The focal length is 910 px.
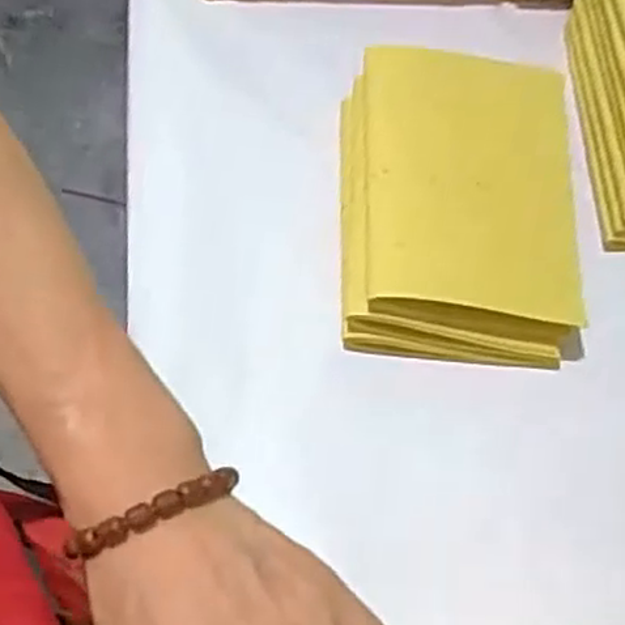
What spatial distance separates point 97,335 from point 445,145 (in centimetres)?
26.2

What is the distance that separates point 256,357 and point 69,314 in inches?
9.50

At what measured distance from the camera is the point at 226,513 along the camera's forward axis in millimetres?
294

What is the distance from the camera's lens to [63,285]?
0.306 meters

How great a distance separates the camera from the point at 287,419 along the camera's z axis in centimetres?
52.9

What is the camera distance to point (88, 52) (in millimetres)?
1868

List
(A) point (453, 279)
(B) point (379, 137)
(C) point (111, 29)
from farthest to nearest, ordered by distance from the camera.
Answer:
(C) point (111, 29)
(B) point (379, 137)
(A) point (453, 279)

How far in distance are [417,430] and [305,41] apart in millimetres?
251

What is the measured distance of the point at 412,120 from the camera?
0.514 m

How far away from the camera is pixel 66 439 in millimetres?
285

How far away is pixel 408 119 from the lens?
1.691 ft

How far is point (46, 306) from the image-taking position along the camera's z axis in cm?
30.0

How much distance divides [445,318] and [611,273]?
12.6 centimetres

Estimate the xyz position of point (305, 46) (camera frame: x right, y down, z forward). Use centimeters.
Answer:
(-0.7, -16.1, 58.7)

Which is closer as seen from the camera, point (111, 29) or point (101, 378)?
point (101, 378)

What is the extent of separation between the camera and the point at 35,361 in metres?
0.290

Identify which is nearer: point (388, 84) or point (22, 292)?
point (22, 292)

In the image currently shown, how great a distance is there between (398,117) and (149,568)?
1.047 feet

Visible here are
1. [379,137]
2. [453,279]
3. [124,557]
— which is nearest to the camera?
[124,557]

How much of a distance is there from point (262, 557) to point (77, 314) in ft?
0.334

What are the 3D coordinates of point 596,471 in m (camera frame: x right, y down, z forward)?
(0.154, 0.088, 0.513)

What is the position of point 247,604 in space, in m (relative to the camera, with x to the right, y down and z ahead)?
(-0.020, 0.090, 0.274)

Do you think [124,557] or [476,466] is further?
[476,466]
